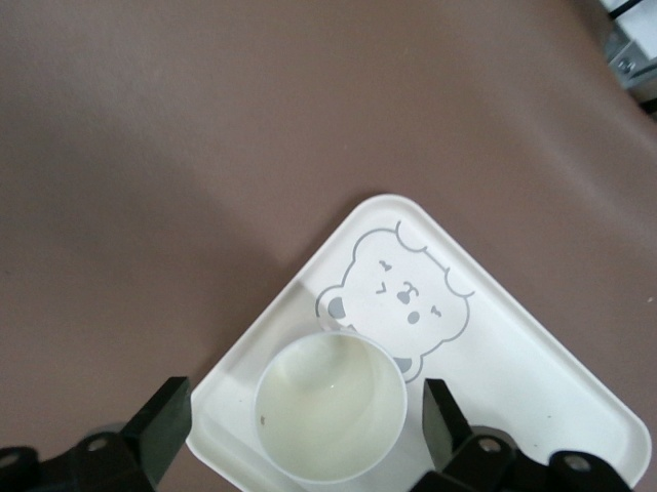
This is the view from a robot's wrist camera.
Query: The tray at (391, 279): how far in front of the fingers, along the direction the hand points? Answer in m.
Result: approx. 0.119 m
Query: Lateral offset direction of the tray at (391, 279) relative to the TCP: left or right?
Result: right
